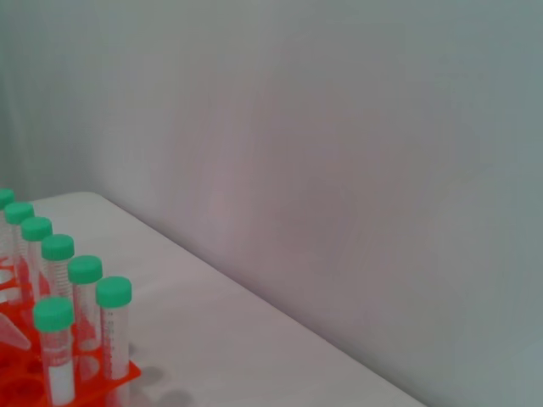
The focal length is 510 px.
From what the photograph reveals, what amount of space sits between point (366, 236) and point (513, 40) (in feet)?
0.67

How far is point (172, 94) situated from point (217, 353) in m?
0.30

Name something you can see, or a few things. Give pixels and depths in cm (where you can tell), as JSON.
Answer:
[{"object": "tubes", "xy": [85, 270], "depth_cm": 41.8}, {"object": "rack", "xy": [100, 388]}]

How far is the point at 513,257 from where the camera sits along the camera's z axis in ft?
1.28

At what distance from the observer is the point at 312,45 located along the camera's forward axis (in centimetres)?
46.0

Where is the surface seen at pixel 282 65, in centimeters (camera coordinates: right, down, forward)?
(0.5, -13.3, 49.0)

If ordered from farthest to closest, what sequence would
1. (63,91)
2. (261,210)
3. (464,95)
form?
(63,91) > (261,210) > (464,95)

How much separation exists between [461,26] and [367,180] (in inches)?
5.75

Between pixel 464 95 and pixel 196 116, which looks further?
pixel 196 116

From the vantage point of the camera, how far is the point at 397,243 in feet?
1.49

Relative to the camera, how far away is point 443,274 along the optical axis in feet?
1.42

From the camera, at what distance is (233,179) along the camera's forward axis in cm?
57.9

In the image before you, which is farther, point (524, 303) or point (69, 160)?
point (69, 160)

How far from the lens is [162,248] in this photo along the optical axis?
2.251 ft

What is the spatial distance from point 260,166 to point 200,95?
4.45 inches

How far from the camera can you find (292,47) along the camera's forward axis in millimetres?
476

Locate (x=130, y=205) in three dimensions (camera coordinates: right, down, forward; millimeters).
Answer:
(-214, 1, 749)

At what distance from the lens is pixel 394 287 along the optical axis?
0.47 m
